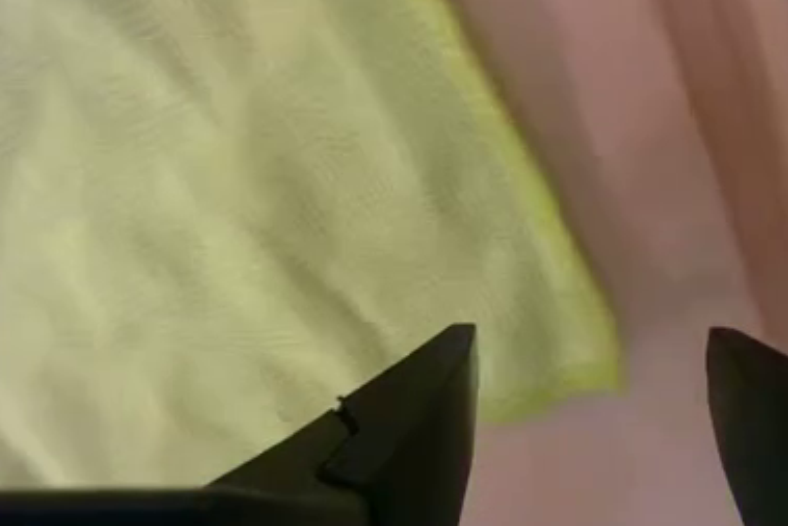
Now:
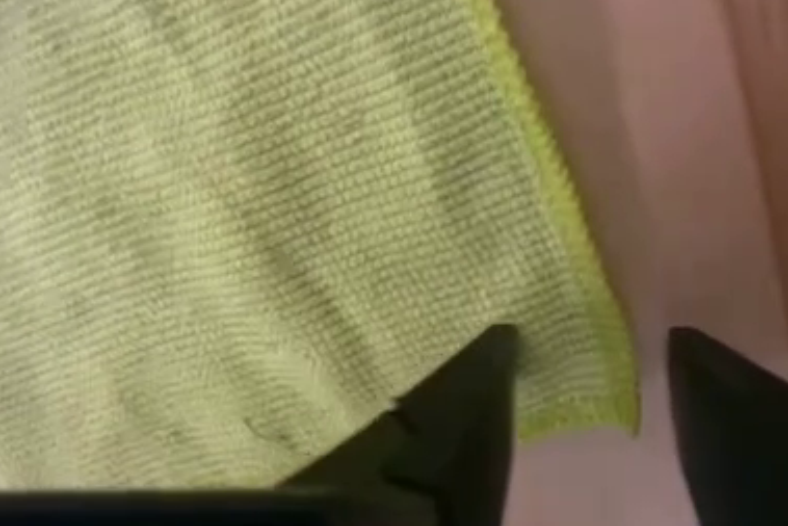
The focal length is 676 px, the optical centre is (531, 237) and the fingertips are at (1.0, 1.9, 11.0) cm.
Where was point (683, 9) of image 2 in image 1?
[623, 15]
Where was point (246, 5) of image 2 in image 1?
[246, 52]
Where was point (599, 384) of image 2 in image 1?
[585, 353]
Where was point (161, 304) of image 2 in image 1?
[195, 319]
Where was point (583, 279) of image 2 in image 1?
[564, 264]
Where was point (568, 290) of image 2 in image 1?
[552, 274]
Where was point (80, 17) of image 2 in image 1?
[106, 75]
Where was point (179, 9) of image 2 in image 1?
[190, 61]
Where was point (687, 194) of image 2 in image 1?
[648, 180]
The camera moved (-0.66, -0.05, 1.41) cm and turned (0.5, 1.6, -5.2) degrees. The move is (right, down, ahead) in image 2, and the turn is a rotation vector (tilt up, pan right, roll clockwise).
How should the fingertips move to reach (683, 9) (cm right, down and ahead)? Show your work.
In image 1: (623, 15)
Lens distortion: small
Without the rotation = (623, 15) rotated by (-0.5, -1.6, 5.2) degrees = (623, 31)
Parallax in x = 623 - 683 = -60 px
Pixels from centre = 623 - 531 = 92 px
Depth = (focal length × move right - pixels from centre × move ahead) / parallax = (676 × (-0.66) - 92 × 1.41) / (-60) = (-446.16 - 129.72) / (-60) = -575.88 / (-60) = 9.6 cm
Right of the camera = (x - centre x) × depth / focal length = (683 - 531) × 9.6 / 676 = 2.2 cm
Down from the camera = (y - centre y) × depth / focal length = (9 - 237) × 9.6 / 676 = -3.2 cm
Offset = (right, down, depth) - fingertips = (2.2, -3.2, 9.6) - (1.0, 1.9, 11.0) = (1.2, -5.1, -1.4) cm
Between the fingers? no
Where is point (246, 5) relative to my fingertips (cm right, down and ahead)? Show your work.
In image 1: (246, 52)
Lens distortion: small
Without the rotation = (246, 52) rotated by (-0.5, -1.6, 5.2) degrees = (242, 30)
Parallax in y = 30 - 5 = 25 px
Pixels from centre = 30 - 237 = -207 px
Depth = (focal length × move down - pixels from centre × move ahead) / parallax = (676 × (-0.05) - (-207) × 1.41) / 25 = (-33.8 - (-291.87)) / 25 = 258.07 / 25 = 10.3 cm
Right of the camera = (x - centre x) × depth / focal length = (246 - 531) × 10.3 / 676 = -4.3 cm
Down from the camera = (y - centre y) × depth / focal length = (5 - 237) × 10.3 / 676 = -3.5 cm
Offset = (right, down, depth) - fingertips = (-4.3, -3.5, 10.3) - (1.0, 1.9, 11.0) = (-5.3, -5.4, -0.7) cm
Between the fingers? no
